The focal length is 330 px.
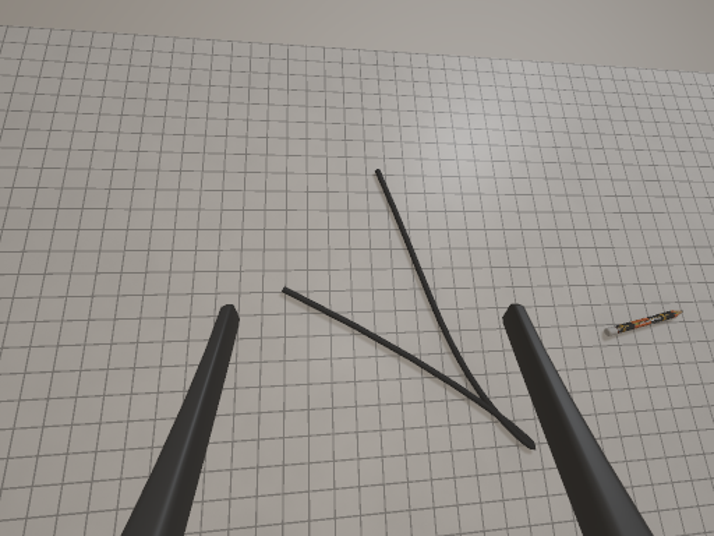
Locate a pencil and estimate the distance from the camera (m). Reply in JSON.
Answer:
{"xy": [642, 323], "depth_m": 0.353}

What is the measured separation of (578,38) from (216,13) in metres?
1.516

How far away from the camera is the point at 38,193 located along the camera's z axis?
0.323 meters

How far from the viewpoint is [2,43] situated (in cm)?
36.0

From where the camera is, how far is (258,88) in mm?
383

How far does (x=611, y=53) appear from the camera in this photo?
1.433 metres

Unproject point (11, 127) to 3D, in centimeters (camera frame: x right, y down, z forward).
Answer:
(-35.6, -14.5, 33.7)

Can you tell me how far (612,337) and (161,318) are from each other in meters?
0.463

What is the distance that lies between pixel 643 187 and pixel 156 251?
0.569 m

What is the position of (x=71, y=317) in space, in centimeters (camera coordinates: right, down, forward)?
(-26.0, 4.5, 29.8)

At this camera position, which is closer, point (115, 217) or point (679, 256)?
point (115, 217)

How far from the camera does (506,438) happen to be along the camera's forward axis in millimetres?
314

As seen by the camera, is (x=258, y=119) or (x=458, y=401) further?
(x=258, y=119)

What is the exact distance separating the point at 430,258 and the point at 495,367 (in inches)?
5.05

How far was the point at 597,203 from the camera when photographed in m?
0.396

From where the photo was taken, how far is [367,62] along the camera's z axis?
41.1cm

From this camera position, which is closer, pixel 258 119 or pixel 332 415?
pixel 332 415

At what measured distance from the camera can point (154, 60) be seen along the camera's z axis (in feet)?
1.235
